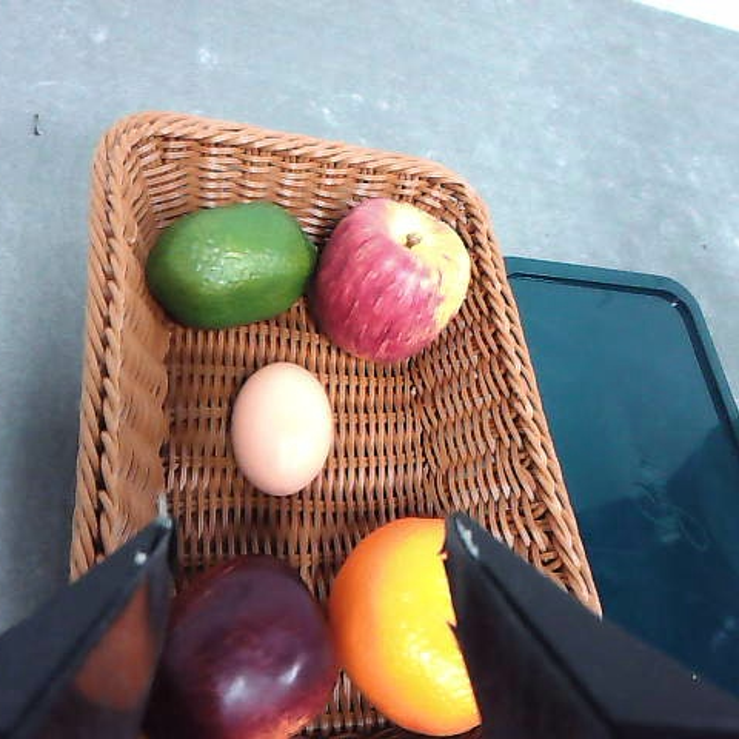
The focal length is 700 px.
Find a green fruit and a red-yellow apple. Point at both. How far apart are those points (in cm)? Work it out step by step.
Green fruit: at (230, 265), depth ≈ 30.2 cm
Red-yellow apple: at (394, 270), depth ≈ 30.8 cm
Difference in the image plane ≈ 7.2 cm
Depth difference = 30.8 − 30.2 = 0.6 cm
Distance = √(difference in the image plane² + depth difference²) = √(7.2² + 0.6²) = 7.2 cm
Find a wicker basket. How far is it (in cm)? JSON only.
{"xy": [442, 434], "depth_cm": 34.5}
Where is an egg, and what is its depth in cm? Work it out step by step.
Position in the image: (282, 411)
Edges: (282, 362), (282, 494)
Apparent size = 494 − 362 = 132 px
Physical size ≈ 5.8 cm
Depth = focal length × physical size ÷ apparent size = 700 × 5.8 ÷ 132 = 30.8 cm
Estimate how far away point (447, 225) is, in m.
0.341
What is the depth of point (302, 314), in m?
0.363
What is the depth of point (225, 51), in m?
0.462
